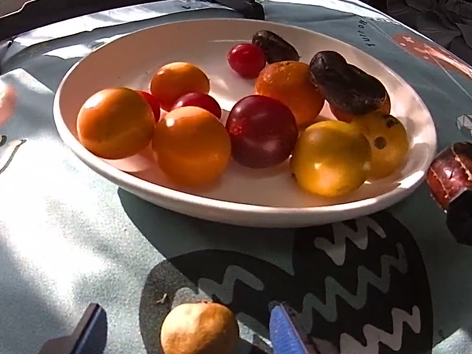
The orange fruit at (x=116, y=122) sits 146 mm from the camera.
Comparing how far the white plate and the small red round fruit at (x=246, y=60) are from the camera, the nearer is the white plate.
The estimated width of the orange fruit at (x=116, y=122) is 38 mm.
